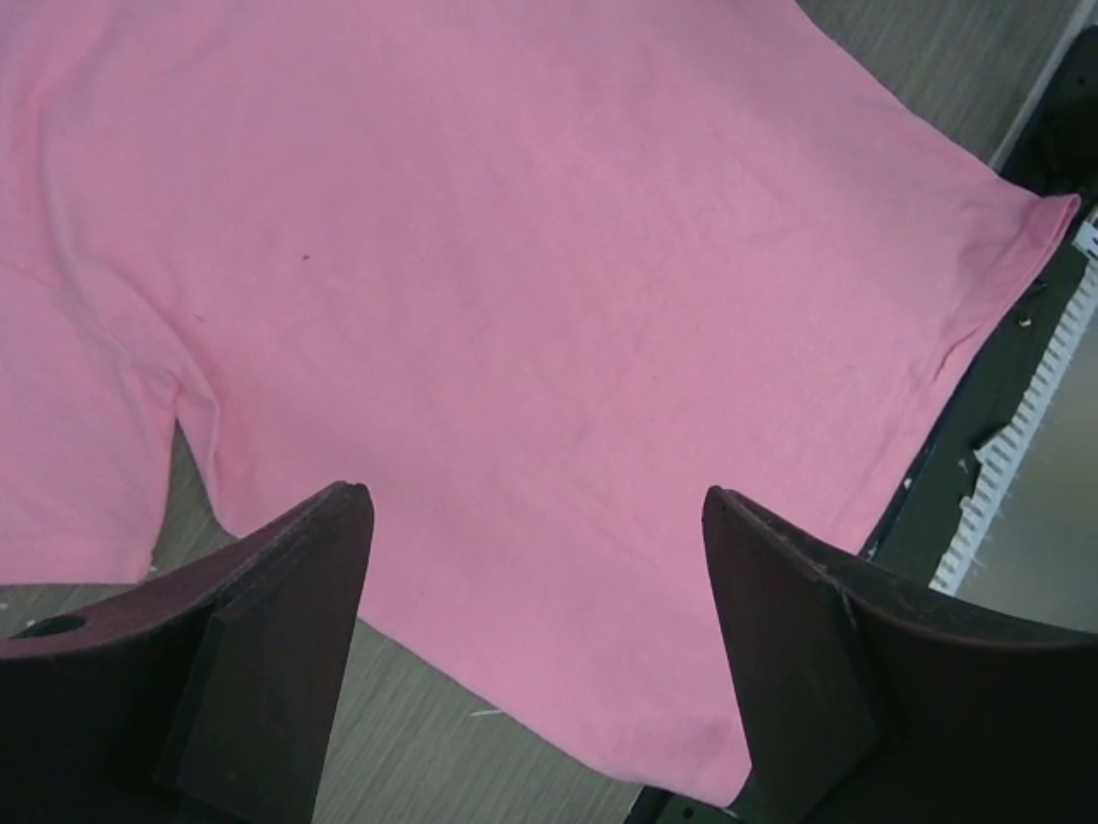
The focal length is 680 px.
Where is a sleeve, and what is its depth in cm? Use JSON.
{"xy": [86, 416], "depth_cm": 32.0}
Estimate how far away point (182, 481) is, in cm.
33.1
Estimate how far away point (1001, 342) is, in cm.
45.8
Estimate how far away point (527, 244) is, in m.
0.380
